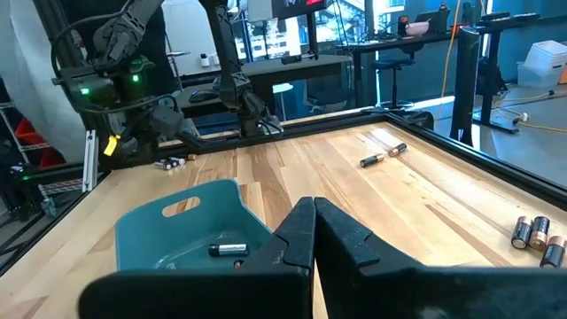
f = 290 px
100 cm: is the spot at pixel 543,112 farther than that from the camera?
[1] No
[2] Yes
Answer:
2
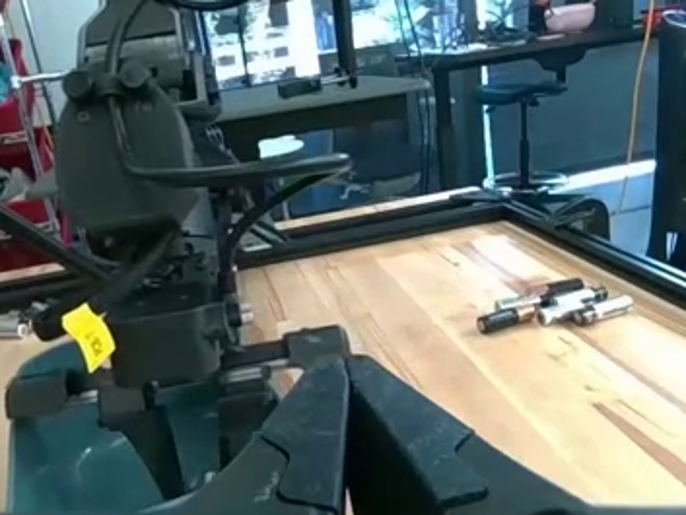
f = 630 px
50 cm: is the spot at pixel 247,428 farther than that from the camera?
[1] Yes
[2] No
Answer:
2
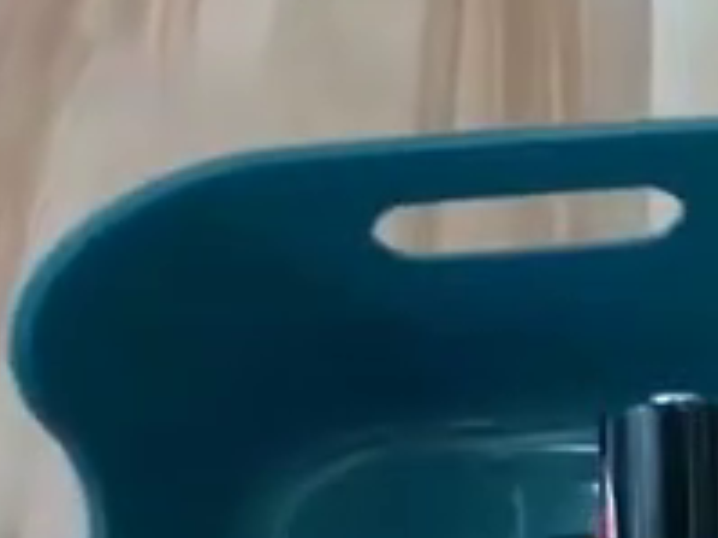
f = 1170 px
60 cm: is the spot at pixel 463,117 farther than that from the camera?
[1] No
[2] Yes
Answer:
1
